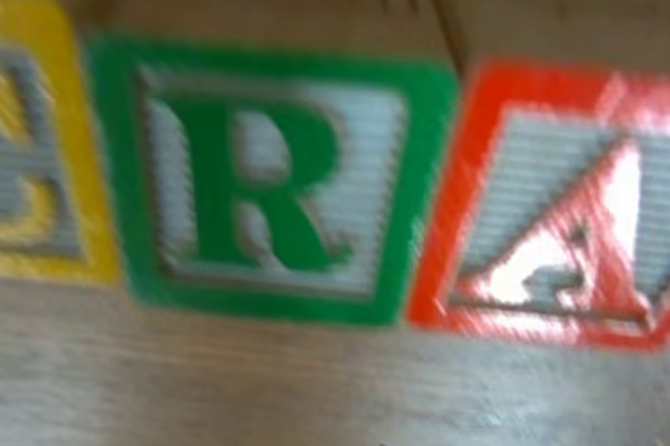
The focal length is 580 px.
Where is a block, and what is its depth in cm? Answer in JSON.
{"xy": [276, 88], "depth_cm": 4.7}
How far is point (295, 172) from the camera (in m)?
0.052
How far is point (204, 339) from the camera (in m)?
0.114
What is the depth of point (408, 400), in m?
0.122
